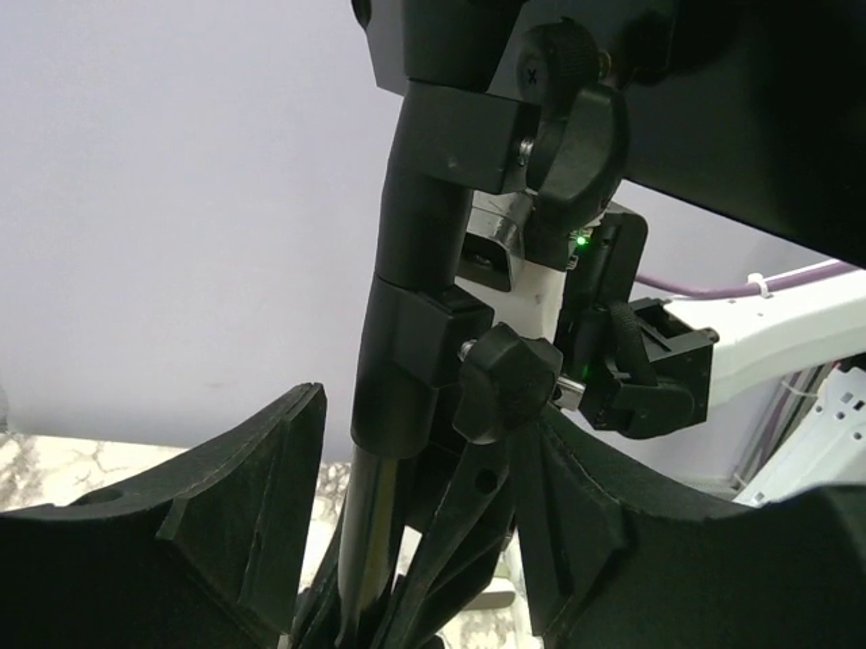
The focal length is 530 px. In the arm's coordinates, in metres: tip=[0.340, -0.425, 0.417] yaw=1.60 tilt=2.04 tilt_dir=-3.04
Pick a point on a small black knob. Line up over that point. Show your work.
Small black knob: at (558, 60)
Where the gripper would land: (387, 584)
Error right in the picture ≈ 0.019 m
Error up in the picture ≈ -0.013 m (as if seen from straight overhead; perspective puts the point's pixel above the landing spot)
Picture right, in the arm's axes = (cos(yaw), sin(yaw)) = (cos(1.60), sin(1.60)) = (-0.029, 1.000)
Picture up, in the arm's axes = (-sin(yaw), cos(yaw)) = (-1.000, -0.029)
Move = error right × picture right + error up × picture up = 0.019 × (-0.029, 1.000) + (-0.013) × (-1.000, -0.029) = (0.012, 0.019) m
Target = tip + move = (0.340, -0.425) + (0.012, 0.019) = (0.352, -0.406) m
Distance to move = √(0.012² + 0.019²) = 0.022 m
Already lined up (within 0.02 m)? 0.022 ≥ 0.02, so no
